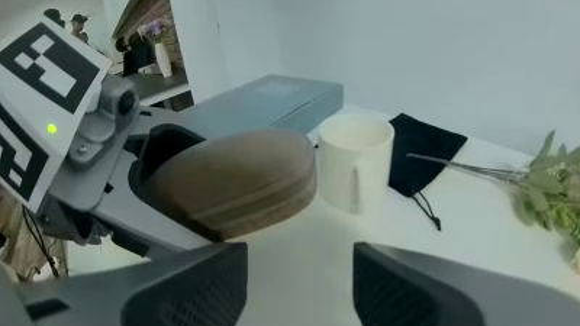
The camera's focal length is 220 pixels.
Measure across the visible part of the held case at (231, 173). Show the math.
True size ≈ 7.0 cm
Opposite edges: (220, 137), (251, 232)
Apparent size = √((251 − 220)² + (232 − 137)²) = 100 px
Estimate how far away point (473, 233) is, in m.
0.20
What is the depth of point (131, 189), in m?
0.12
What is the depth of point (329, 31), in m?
0.53
